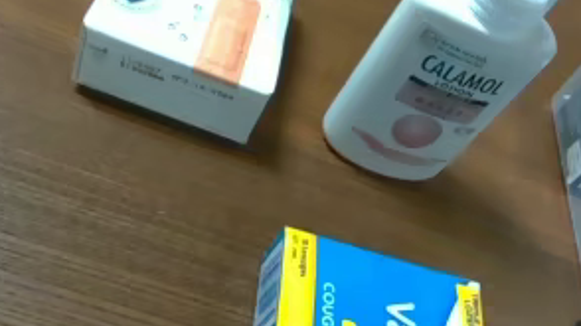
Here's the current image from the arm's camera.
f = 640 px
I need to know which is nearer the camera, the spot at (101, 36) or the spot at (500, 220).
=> the spot at (101, 36)
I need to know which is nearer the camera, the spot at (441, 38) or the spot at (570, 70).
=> the spot at (441, 38)
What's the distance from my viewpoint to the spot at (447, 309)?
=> 23.7 cm
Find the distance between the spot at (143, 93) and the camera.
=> 26.5 cm
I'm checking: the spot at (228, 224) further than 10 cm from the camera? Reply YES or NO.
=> YES
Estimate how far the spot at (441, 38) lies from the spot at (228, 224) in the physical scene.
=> 11.0 cm
